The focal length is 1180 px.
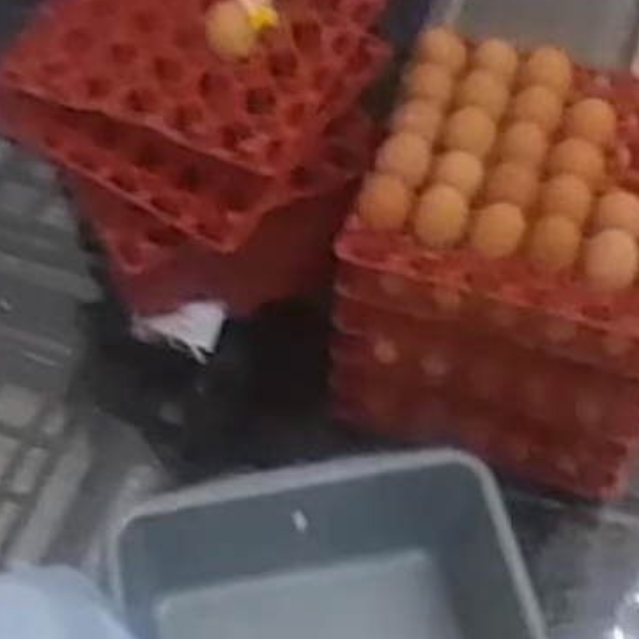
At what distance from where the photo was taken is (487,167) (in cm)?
99.0

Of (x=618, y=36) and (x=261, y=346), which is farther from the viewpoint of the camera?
(x=618, y=36)

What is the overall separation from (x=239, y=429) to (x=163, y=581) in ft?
1.073

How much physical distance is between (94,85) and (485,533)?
21.80 inches

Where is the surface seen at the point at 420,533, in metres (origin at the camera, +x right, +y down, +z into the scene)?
(0.094, 0.200, 1.103)

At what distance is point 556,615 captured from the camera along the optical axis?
44.94 inches

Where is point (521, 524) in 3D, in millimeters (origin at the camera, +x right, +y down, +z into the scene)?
(199, 203, 1170)

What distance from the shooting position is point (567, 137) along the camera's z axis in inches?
40.59

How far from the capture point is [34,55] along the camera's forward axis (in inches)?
42.98

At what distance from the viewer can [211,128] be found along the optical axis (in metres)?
1.071

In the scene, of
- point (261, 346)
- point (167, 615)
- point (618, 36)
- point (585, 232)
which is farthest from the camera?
point (618, 36)

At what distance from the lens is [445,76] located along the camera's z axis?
1.055 meters

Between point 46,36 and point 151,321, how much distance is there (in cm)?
29.4

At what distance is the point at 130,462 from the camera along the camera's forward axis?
1403 mm

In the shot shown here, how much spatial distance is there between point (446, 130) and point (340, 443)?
1.510 feet

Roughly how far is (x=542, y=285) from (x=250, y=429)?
0.493 metres

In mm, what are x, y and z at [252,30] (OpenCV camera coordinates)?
(-62, -262, 1086)

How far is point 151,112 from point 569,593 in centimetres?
60.4

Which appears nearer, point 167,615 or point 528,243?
point 528,243

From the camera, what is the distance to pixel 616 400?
1051 millimetres

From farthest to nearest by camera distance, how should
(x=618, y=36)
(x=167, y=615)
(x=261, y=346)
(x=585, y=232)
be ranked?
1. (x=618, y=36)
2. (x=261, y=346)
3. (x=167, y=615)
4. (x=585, y=232)

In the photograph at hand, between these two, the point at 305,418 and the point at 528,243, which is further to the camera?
the point at 305,418

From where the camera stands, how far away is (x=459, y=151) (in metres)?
1.029
